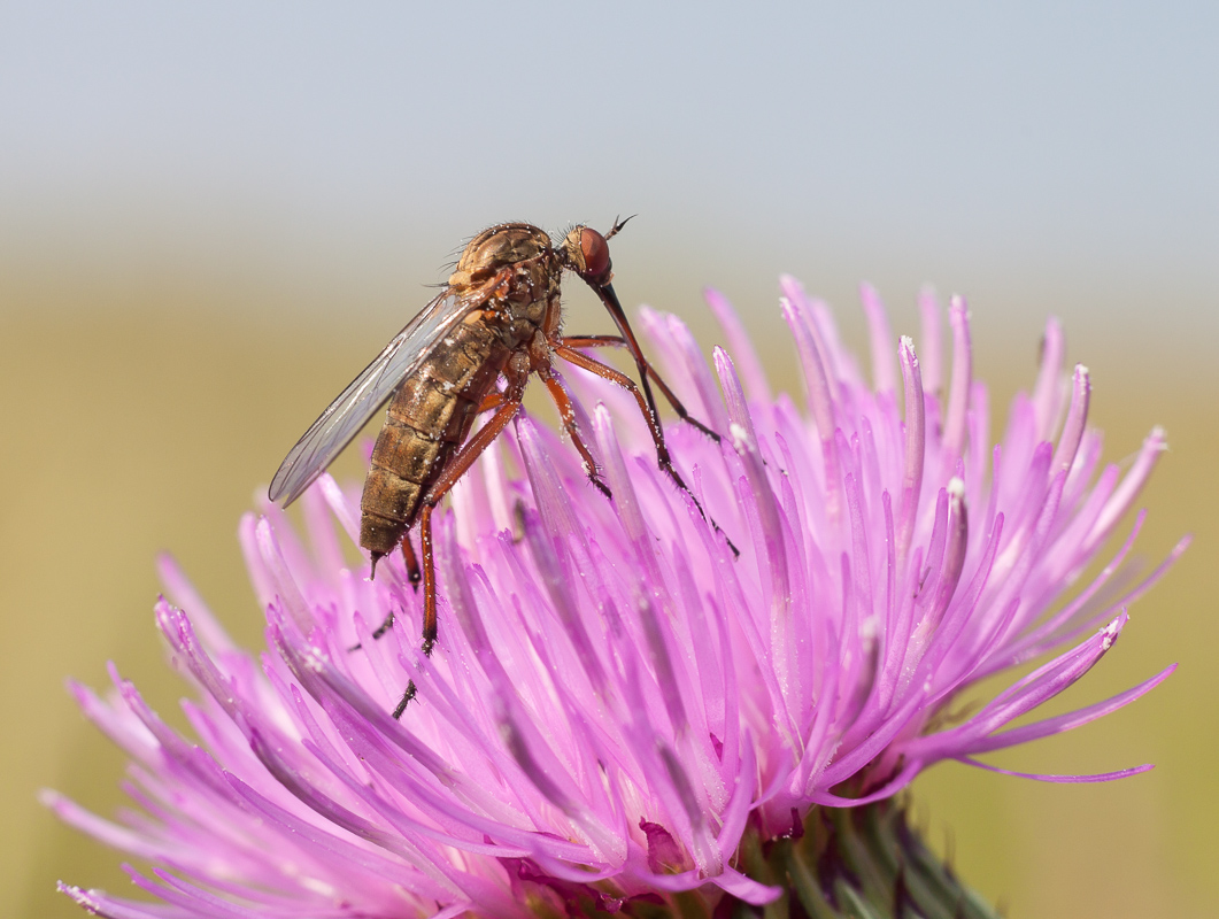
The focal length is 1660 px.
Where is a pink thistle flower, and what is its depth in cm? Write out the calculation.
Position in the image: (635, 645)
Endpoints: (80, 824), (1156, 457)
Span in pixels = sqrt((1156 - 80)^2 + (824 - 457)^2) = 1137 px
Real span: about 2.5 cm
Distance from the camera = focal length * real span / span in pixels = 1660 * 2.5 / 1137 = 3.6 cm
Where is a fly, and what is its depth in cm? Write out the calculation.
Position in the image: (463, 388)
Endpoints: (361, 546), (624, 221)
Span in pixels = sqrt((624 - 361)^2 + (546 - 221)^2) = 418 px
Real span: about 1.2 cm
Distance from the camera = focal length * real span / span in pixels = 1660 * 1.2 / 418 = 4.8 cm
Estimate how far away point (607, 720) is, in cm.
3.6
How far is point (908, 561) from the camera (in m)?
0.04
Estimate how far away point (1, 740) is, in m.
0.06
